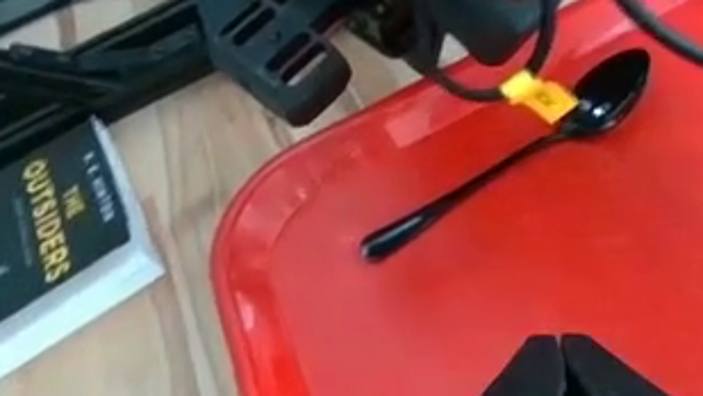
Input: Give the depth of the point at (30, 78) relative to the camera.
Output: 48.7 centimeters
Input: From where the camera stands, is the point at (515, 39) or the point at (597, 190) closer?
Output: the point at (515, 39)
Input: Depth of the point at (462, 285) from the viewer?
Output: 33.7 centimeters
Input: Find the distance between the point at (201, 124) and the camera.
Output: 48.9 centimeters
